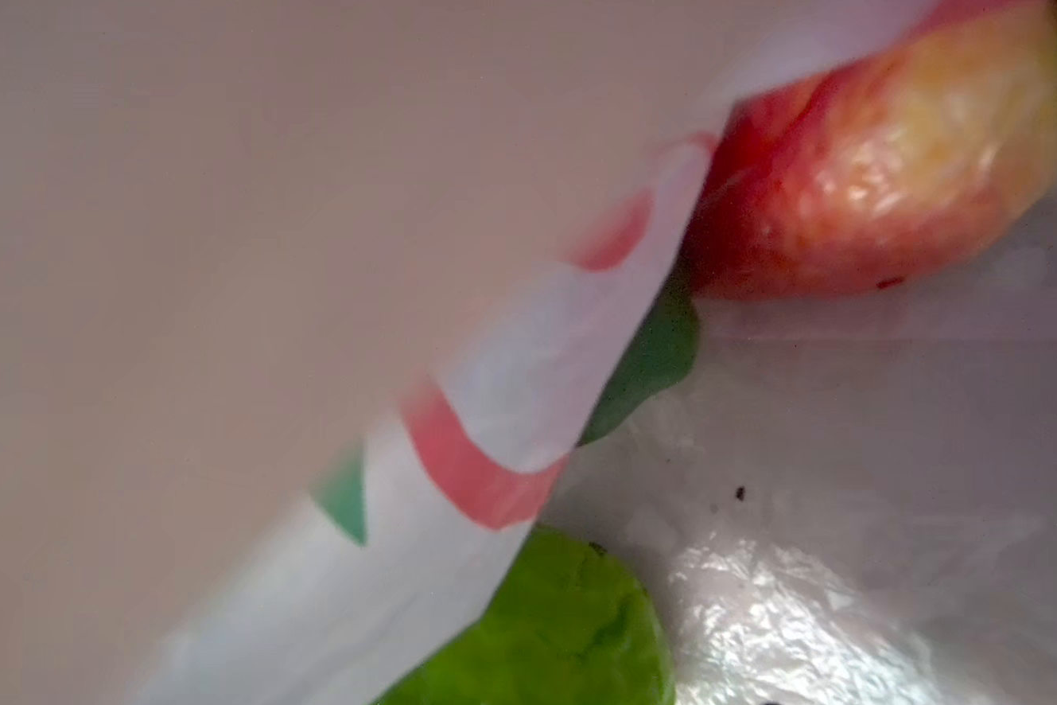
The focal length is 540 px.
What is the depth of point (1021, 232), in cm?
10.9
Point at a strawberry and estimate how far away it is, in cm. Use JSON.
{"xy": [880, 166], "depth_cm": 8.4}
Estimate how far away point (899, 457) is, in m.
0.121
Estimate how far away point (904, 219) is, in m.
0.087
